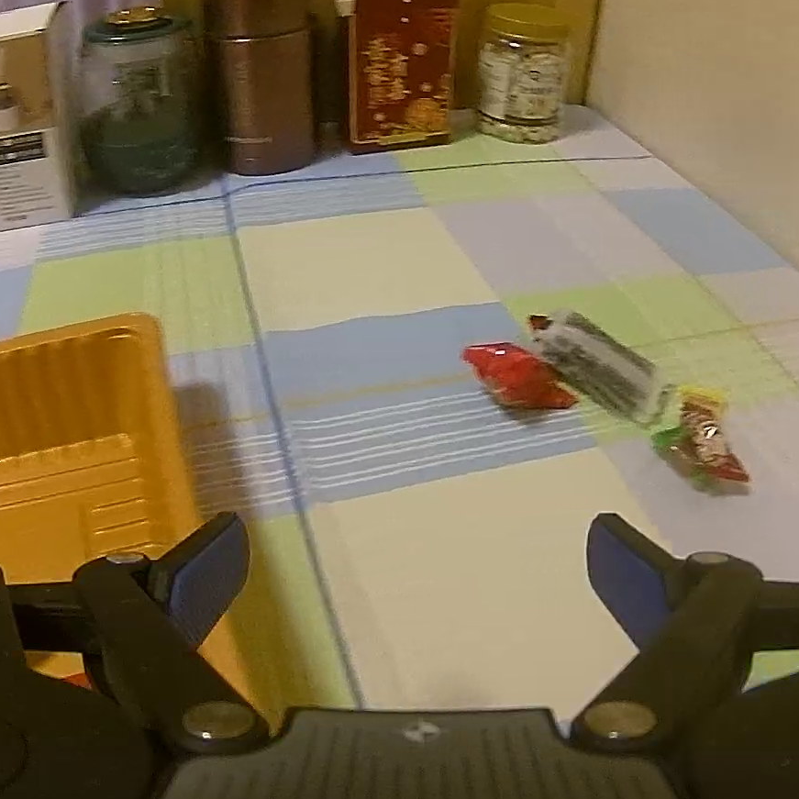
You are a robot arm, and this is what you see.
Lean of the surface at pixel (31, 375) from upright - 14 degrees
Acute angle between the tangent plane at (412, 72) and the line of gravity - 1 degree
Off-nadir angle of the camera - 46 degrees
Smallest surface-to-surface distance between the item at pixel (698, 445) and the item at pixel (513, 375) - 5.7 cm
